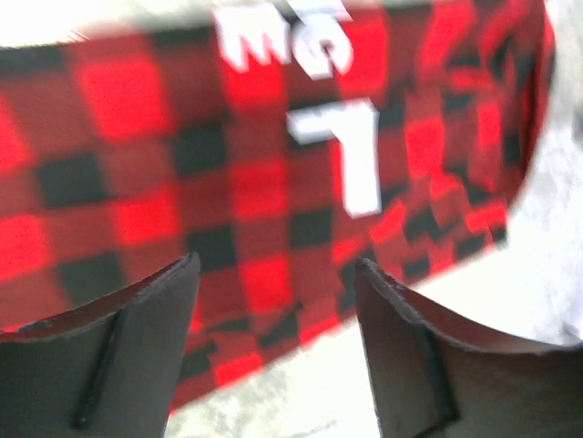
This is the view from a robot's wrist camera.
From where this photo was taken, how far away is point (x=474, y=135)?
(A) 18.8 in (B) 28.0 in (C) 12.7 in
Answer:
C
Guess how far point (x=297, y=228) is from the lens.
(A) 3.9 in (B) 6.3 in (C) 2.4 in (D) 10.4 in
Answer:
D
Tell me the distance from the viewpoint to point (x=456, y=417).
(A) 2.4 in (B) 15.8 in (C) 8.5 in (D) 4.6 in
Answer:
A
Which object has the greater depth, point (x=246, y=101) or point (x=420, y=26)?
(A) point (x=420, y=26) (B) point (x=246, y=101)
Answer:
A
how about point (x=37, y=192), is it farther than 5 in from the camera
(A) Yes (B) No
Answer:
A
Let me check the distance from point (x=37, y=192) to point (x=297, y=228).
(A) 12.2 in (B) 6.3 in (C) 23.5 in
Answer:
B
